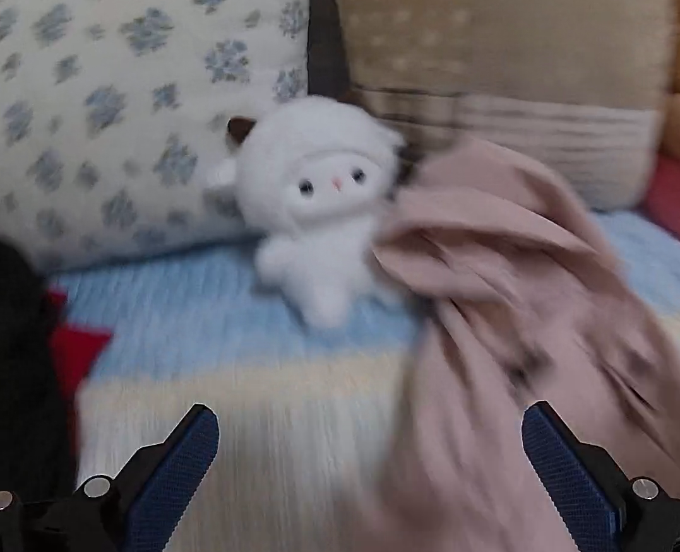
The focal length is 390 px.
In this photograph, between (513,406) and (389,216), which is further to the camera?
(389,216)

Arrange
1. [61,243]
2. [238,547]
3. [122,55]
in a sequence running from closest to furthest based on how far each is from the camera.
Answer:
1. [238,547]
2. [122,55]
3. [61,243]

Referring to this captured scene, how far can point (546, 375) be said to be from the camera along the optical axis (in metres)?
0.215

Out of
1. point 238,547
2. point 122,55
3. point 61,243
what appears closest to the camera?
point 238,547

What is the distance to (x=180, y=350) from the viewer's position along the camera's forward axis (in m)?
0.268

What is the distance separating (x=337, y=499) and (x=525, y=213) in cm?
20.9

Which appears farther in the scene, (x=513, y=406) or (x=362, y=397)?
(x=362, y=397)

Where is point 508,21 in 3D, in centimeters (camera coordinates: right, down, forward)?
(11.3, -18.1, 21.1)

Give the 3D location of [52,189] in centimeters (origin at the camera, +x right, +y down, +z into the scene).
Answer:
(-23.3, -7.3, 24.4)

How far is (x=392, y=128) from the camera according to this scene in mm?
279

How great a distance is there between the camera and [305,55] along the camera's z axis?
10.66 inches

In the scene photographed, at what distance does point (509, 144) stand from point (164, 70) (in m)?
0.260

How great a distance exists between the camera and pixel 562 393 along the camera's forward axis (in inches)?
8.17

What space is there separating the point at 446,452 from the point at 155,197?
0.261 metres

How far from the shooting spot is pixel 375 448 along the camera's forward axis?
21.0 cm

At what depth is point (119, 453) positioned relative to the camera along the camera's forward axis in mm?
210

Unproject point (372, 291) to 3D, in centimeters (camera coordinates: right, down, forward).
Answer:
(2.2, 1.1, 26.2)

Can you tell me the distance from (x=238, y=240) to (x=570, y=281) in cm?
27.8

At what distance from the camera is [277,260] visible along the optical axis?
0.255m

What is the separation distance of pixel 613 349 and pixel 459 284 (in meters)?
0.129

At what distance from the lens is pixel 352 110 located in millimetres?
255

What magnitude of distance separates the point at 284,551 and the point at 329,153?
0.239 metres

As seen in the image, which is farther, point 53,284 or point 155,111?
point 53,284
